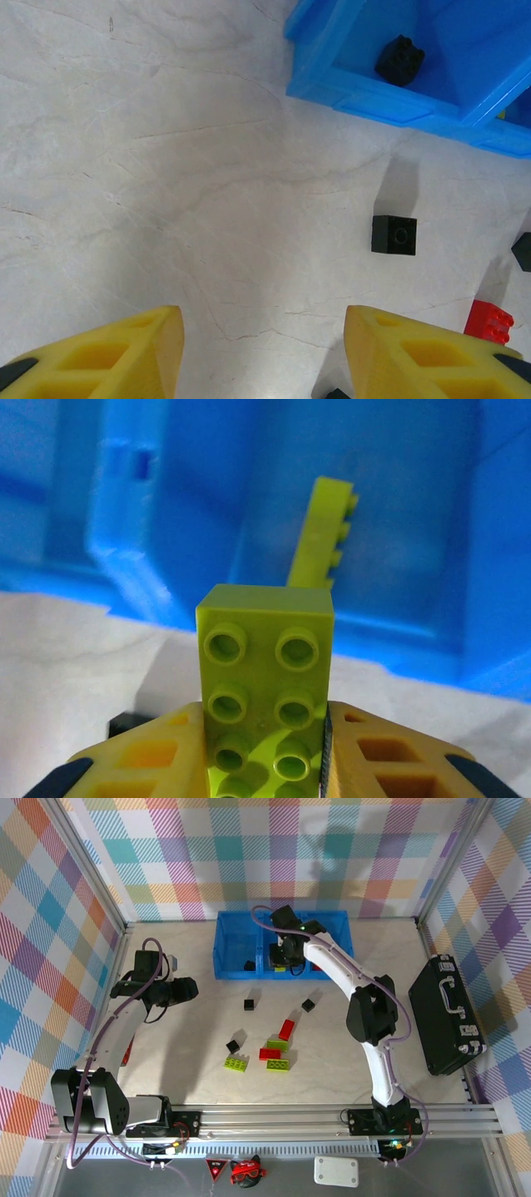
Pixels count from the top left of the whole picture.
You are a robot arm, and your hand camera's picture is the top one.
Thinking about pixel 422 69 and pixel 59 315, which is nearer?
pixel 59 315

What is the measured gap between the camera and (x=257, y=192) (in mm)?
257

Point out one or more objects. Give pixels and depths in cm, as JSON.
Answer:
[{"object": "pale veined bench", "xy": [166, 166], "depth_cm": 23.5}, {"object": "red brick", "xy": [489, 323], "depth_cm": 30.7}, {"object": "black cube brick", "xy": [393, 234], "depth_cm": 27.1}]

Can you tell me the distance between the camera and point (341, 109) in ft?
0.849

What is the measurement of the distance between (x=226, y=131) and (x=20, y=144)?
135mm

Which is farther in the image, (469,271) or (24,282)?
(469,271)

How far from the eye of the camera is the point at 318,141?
279 millimetres

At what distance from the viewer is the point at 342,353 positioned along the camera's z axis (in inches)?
10.72

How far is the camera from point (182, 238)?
0.770 feet

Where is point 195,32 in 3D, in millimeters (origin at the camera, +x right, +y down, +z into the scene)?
(-50, -129, 249)

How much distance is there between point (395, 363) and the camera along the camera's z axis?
0.200 ft

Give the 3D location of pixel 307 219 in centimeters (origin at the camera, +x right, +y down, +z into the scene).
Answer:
(3.9, 1.6, 27.0)

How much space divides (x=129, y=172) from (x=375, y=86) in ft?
0.608

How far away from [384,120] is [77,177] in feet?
0.785

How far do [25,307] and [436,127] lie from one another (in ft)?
1.087

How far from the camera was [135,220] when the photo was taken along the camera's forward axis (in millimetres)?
225

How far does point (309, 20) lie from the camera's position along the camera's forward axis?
238 mm

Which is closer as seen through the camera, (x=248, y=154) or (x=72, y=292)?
(x=72, y=292)
